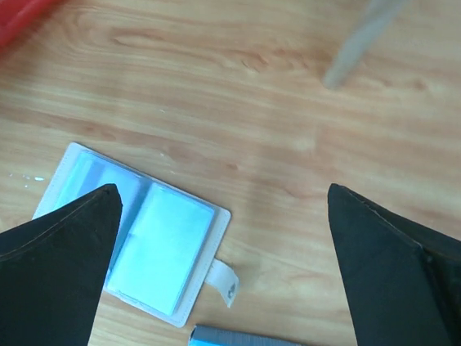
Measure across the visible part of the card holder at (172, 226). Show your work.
Real size ≈ 10.3 cm
Opposite edges: (115, 295), (167, 184)
Apparent size = √((167 − 115)² + (295 − 184)²) = 123 px
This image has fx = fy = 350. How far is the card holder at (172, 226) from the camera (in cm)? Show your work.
Depth = focal length × real size ÷ apparent size = 350 × 10.3 ÷ 123 = 29.3 cm
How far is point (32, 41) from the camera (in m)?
0.34
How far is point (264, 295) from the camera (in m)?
0.29
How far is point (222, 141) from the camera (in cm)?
31.4
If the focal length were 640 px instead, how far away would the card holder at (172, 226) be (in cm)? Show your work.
Depth = focal length × real size ÷ apparent size = 640 × 10.3 ÷ 123 = 53.6 cm
